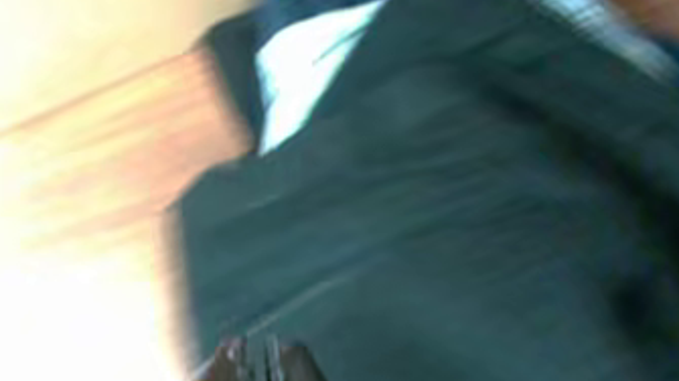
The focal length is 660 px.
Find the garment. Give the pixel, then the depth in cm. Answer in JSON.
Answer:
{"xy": [523, 209], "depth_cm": 28.4}

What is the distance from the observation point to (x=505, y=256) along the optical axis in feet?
0.92

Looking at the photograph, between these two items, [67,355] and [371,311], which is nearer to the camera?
[371,311]

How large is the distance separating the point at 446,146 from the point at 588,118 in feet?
0.21

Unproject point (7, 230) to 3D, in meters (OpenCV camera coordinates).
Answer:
(-0.231, 0.028, 0.440)

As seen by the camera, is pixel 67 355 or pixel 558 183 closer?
pixel 558 183

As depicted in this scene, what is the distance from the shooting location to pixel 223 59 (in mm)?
440

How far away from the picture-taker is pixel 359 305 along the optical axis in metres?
0.28

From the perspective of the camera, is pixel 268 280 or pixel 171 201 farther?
pixel 171 201

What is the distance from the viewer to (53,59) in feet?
1.43

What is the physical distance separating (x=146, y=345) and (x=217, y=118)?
0.15 m

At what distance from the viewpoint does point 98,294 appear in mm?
405

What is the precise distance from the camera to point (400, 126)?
0.30 meters

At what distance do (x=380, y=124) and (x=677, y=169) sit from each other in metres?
0.12

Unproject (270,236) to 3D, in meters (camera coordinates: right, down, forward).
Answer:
(-0.032, 0.021, 0.305)

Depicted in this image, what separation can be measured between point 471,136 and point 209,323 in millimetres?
144

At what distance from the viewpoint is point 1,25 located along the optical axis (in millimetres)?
395

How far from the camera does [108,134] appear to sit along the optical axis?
1.489 ft
